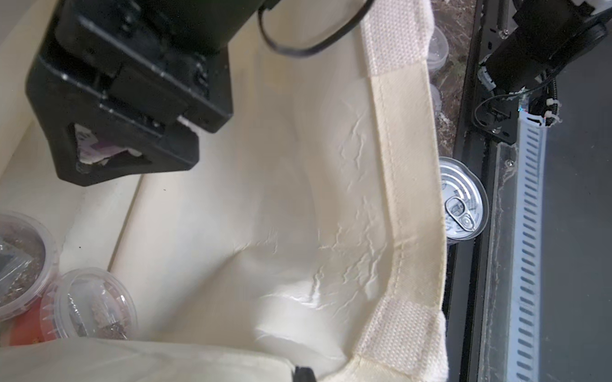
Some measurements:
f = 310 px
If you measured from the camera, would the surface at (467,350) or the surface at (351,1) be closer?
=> The surface at (351,1).
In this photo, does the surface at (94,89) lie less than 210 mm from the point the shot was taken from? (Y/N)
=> Y.
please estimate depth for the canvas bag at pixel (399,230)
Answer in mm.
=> 169 mm.
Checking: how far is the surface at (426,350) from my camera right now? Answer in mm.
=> 141 mm.
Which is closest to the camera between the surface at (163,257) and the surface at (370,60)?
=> The surface at (370,60).
